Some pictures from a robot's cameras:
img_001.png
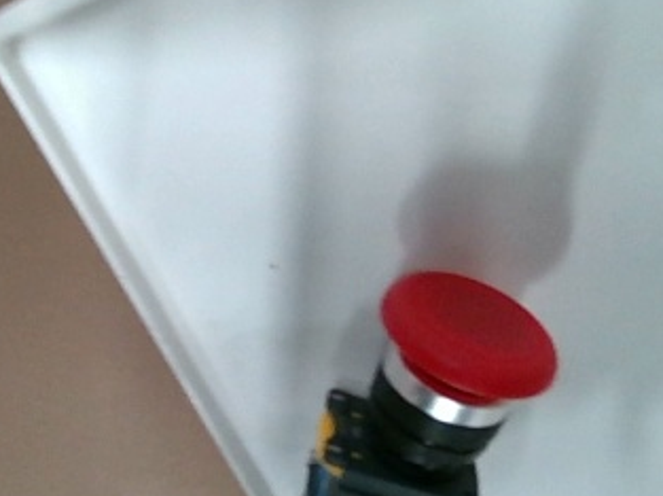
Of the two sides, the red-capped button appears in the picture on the right.
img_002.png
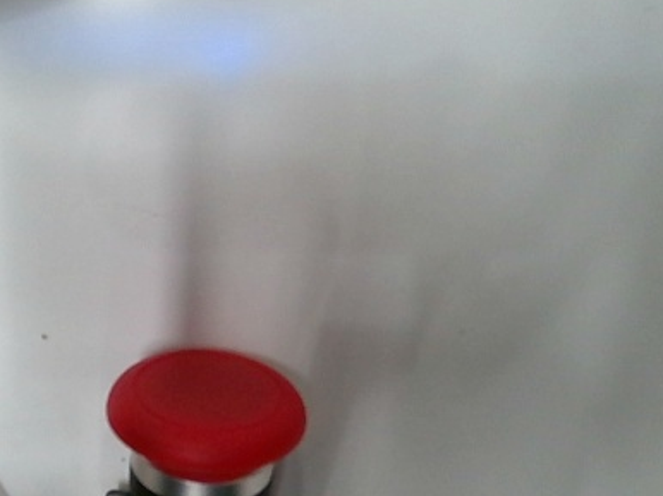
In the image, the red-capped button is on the left.
